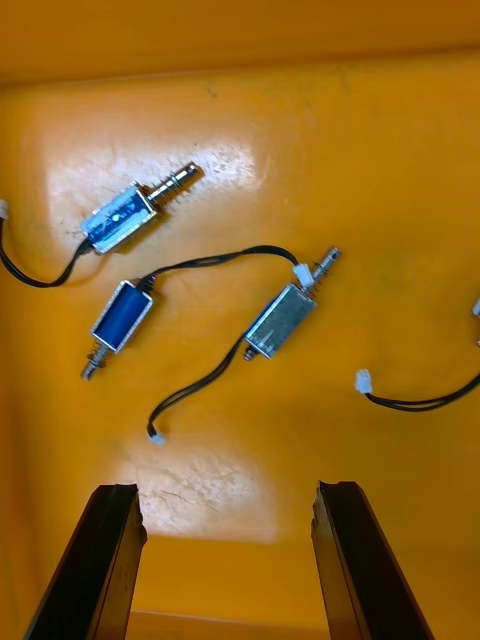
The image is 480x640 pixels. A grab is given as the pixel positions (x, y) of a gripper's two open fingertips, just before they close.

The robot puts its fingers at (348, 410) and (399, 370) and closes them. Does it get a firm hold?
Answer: Yes

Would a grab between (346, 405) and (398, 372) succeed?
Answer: Yes

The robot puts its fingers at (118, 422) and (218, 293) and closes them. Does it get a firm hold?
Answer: No

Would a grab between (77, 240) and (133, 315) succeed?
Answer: No

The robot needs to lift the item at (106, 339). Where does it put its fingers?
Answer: [[88, 300], [154, 350]]

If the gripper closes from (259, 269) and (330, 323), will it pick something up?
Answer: Yes

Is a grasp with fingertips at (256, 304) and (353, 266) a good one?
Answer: No

